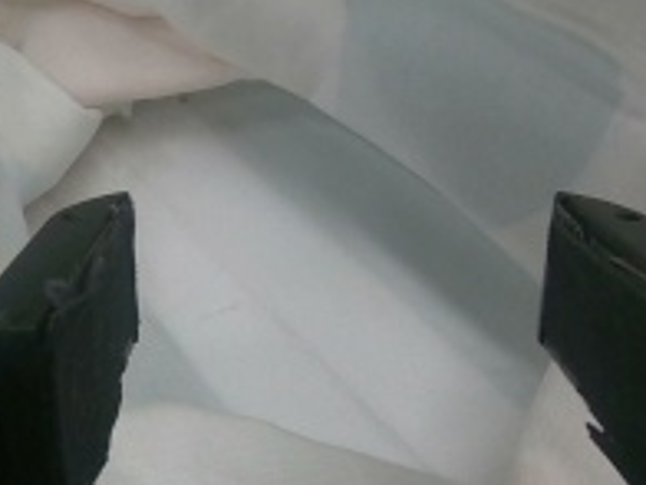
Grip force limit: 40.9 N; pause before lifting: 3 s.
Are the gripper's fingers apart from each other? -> Yes, they are apart.
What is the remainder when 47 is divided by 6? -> The remainder is 5.
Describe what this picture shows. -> A gripper's two dark fingers are held open over a pale surface with loose, light-coloured sheeting around it.
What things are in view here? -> Two dark gripper fingers, some pale thin sheet-like material, and a smooth whitish surface are in view.
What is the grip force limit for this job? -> The grip force limit is 40.9 N.
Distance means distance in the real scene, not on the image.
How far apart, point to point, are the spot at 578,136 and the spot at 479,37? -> 4.2 cm
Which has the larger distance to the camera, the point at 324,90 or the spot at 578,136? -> The point at 324,90
